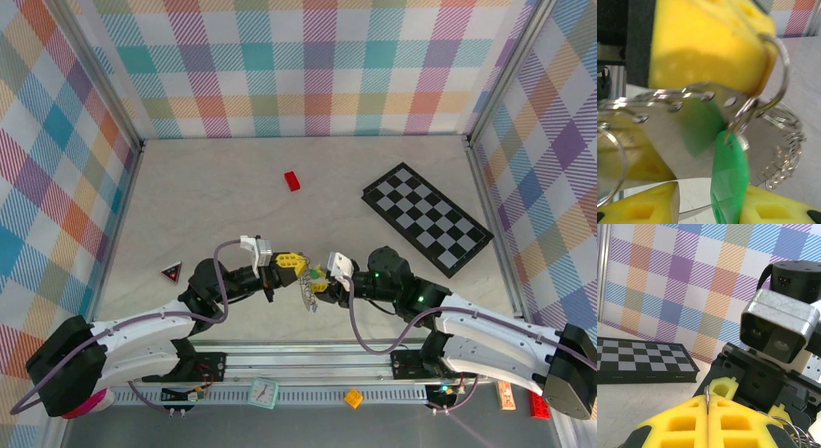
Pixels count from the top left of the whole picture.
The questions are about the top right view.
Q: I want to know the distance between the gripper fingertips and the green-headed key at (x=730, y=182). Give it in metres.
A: 0.026
